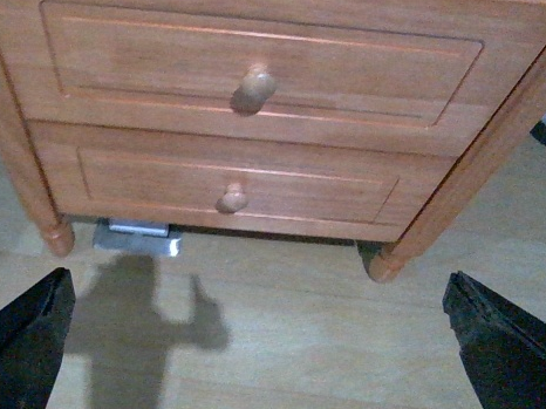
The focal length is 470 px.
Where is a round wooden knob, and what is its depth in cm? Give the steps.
Position in the image: (257, 89)
Edge pixels: (241, 82), (266, 100)
Apparent size = sqrt((266 - 241)^2 + (100 - 82)^2) = 31 px
True size ≈ 2.2 cm
Distance from the camera = focal length * true size / apparent size = 470 * 2.2 / 31 = 33.4 cm
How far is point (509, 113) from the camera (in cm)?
33.5
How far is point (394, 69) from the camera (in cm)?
31.2
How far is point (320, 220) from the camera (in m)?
0.476
